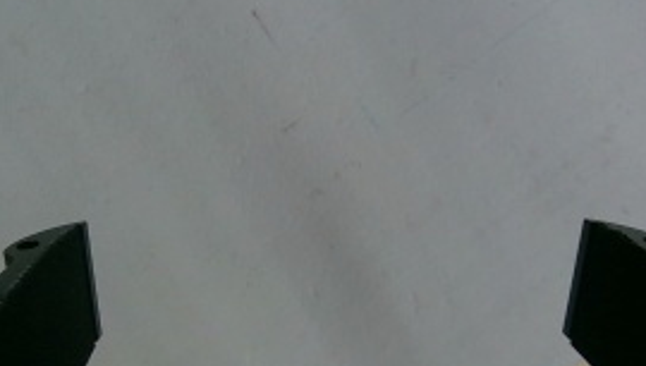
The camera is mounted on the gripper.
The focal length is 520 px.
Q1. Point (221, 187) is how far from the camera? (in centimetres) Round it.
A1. ~20 cm

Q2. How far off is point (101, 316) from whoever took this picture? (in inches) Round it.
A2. ~8 in

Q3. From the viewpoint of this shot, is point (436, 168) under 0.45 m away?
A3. yes

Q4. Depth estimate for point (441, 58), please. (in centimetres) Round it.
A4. ~20 cm

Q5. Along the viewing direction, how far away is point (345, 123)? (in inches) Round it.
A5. ~8 in

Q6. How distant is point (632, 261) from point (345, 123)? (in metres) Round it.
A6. ~0.13 m

